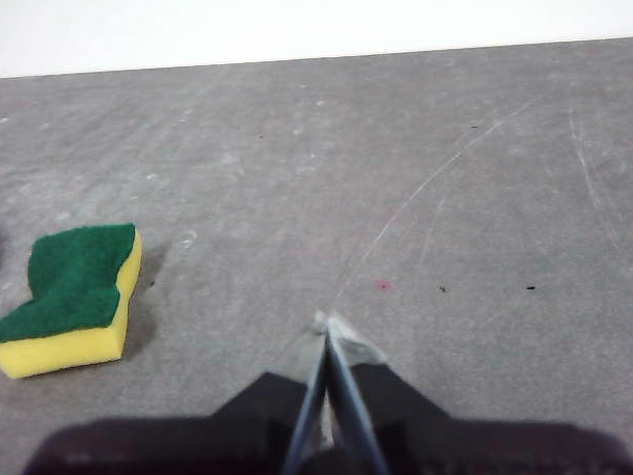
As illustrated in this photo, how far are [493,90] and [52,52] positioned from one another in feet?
2.30

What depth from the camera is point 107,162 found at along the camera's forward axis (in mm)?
500

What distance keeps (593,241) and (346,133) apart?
26.9 centimetres

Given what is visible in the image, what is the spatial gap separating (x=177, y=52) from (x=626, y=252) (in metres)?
0.70

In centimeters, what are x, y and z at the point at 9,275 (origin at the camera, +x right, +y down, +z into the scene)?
(-22.8, 2.8, 35.5)

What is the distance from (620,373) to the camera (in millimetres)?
236

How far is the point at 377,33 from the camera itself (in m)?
0.72

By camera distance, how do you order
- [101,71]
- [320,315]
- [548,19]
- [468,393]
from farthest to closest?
[101,71] → [548,19] → [320,315] → [468,393]

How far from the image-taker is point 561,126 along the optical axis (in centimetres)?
46.6

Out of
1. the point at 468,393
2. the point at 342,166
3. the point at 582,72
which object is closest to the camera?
the point at 468,393

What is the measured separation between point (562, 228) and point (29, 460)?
35.2cm

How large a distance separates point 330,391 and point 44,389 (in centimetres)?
21.9

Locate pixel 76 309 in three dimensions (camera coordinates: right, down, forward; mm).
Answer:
(-132, 40, 263)

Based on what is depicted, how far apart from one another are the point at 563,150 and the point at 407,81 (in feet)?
0.84

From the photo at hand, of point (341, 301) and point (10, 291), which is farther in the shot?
point (10, 291)

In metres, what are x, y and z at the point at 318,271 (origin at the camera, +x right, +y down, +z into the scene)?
(0.001, 0.023, 0.324)

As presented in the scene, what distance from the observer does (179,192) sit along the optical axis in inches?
17.01

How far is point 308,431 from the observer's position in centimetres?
10.0

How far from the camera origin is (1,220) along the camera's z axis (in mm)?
422

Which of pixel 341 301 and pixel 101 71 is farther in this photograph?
pixel 101 71

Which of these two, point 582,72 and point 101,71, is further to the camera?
point 101,71

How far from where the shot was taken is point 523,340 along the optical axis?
25.9 cm

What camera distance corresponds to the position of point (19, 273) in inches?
14.03
